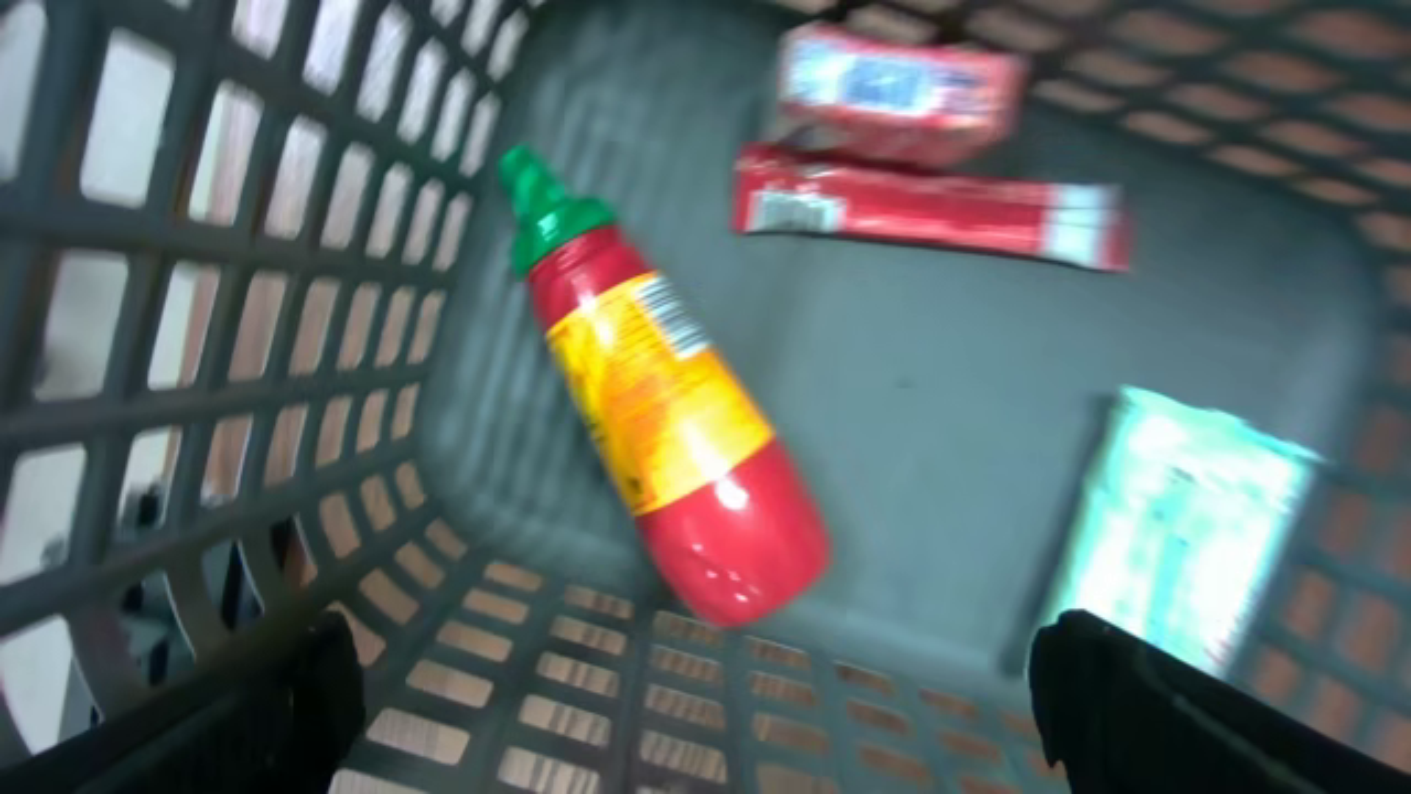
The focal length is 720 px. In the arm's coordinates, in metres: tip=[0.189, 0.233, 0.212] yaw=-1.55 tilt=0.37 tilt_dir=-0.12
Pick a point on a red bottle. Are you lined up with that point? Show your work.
Red bottle: at (713, 492)
Going straight down, the gripper lands at: (681, 464)
Error right in the image ≈ 0.011 m
Error up in the image ≈ -0.009 m
Image right, in the arm's axes = (cos(yaw), sin(yaw)) = (cos(-1.55), sin(-1.55)) = (0.021, -1.000)
Image up, in the arm's axes = (-sin(yaw), cos(yaw)) = (1.000, 0.021)
Move = error right × image right + error up × image up = 0.011 × (0.021, -1.000) + (-0.009) × (1.000, 0.021) = (-0.009, -0.011) m
Goal = tip + move = (0.189, 0.233) + (-0.009, -0.011) = (0.180, 0.222) m
Distance to move = √((-0.009)² + (-0.011)²) = 0.014 m
Lined up (within 0.02 m)? 0.014 < 0.02, so yes
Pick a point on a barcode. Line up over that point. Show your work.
Barcode: at (658, 301)
Going straight down, the gripper lands at: (681, 464)
Error right in the image ≈ -0.007 m
Error up in the image ≈ 0.052 m
Image right, in the arm's axes = (cos(yaw), sin(yaw)) = (cos(-1.55), sin(-1.55)) = (0.021, -1.000)
Image up, in the arm's axes = (-sin(yaw), cos(yaw)) = (1.000, 0.021)
Move = error right × image right + error up × image up = -0.007 × (0.021, -1.000) + 0.052 × (1.000, 0.021) = (0.052, 0.008) m
Goal = tip + move = (0.189, 0.233) + (0.052, 0.008) = (0.241, 0.241) m
Distance to move = √(0.052² + 0.008²) = 0.053 m
Already lined up (within 0.02 m)? 0.053 ≥ 0.02, so no
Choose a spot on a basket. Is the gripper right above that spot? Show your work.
Basket: at (331, 285)
Going straight down, the gripper lands at: (681, 464)
Error right in the image ≈ -0.096 m
Error up in the image ≈ 0.054 m
Image right, in the arm's axes = (cos(yaw), sin(yaw)) = (cos(-1.55), sin(-1.55)) = (0.021, -1.000)
Image up, in the arm's axes = (-sin(yaw), cos(yaw)) = (1.000, 0.021)
Move = error right × image right + error up × image up = -0.096 × (0.021, -1.000) + 0.054 × (1.000, 0.021) = (0.052, 0.097) m
Goal = tip + move = (0.189, 0.233) + (0.052, 0.097) = (0.241, 0.330) m
Distance to move = √(0.052² + 0.097²) = 0.110 m
Lined up (within 0.02 m)? 0.110 ≥ 0.02, so no
